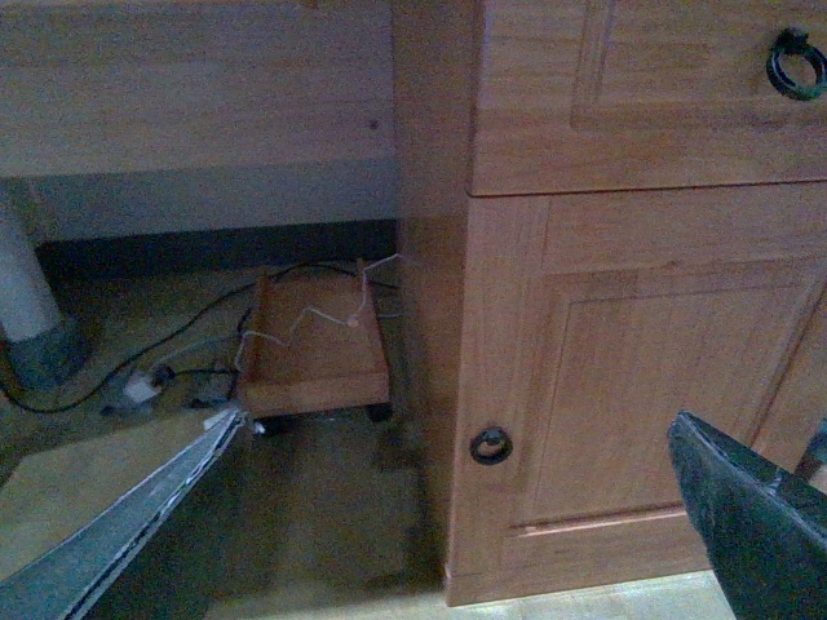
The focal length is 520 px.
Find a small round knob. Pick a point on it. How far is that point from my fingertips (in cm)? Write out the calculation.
Where the fingertips would meet: at (454, 431), depth ≈ 10.0 cm
Small round knob: at (791, 44), depth ≈ 33.0 cm
Ahead = object depth − fingertip depth = 33.0 − 10.0 = 23.0 cm
Right of the fingertips ≈ 23.6 cm
Down from the fingertips ≈ -19.8 cm
Total distance = √(ahead² + right² + down²) = √(23.0² + 23.6² + (-19.8)²) = 38.4 cm
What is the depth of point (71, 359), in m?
1.199
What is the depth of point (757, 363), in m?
0.478
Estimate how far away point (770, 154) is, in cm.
36.4
